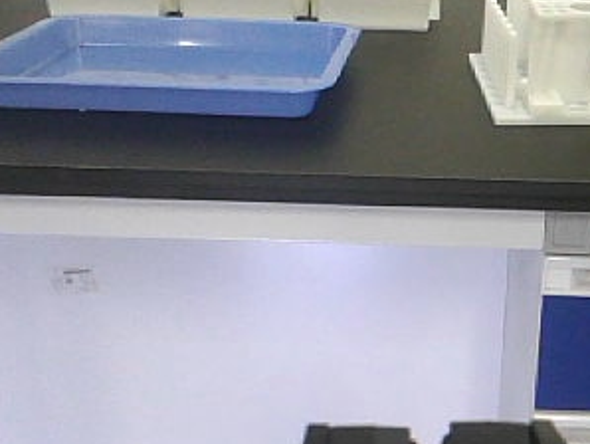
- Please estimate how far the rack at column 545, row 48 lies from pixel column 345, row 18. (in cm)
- Approximately 37.6 cm.
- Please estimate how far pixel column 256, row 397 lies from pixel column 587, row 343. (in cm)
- Approximately 58.5 cm.
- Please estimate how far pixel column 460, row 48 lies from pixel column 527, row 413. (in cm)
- Approximately 42.6 cm.
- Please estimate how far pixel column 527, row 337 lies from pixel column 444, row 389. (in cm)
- Approximately 39.3 cm.
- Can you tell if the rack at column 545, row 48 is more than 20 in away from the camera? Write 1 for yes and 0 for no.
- 1
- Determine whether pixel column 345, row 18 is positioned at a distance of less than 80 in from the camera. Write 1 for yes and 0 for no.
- 1
